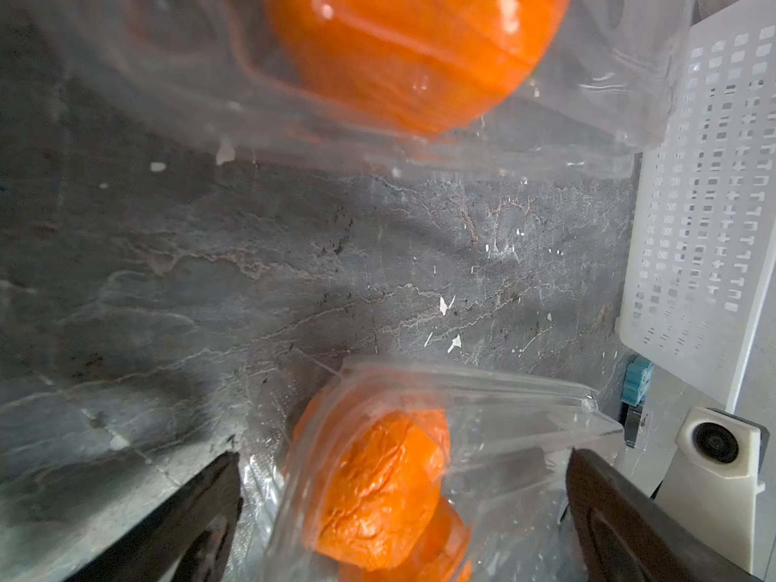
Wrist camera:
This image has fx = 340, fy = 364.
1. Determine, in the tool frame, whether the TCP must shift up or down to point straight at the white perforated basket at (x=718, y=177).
up
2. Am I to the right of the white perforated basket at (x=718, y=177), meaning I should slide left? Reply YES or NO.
NO
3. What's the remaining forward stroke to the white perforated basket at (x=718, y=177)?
approximately 21.4 centimeters
